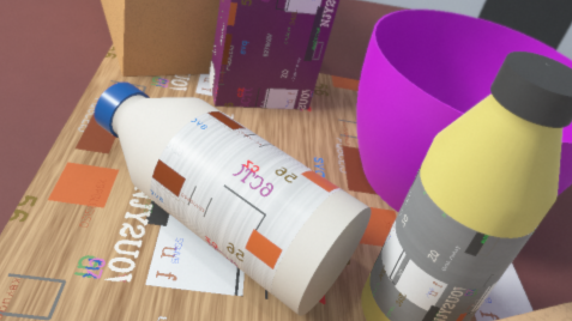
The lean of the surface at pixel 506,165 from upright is 23 deg.
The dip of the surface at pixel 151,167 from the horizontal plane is 71 deg.
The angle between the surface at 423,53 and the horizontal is 83 deg.
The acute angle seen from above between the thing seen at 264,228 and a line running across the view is 37 deg.
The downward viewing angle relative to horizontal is 39 deg.
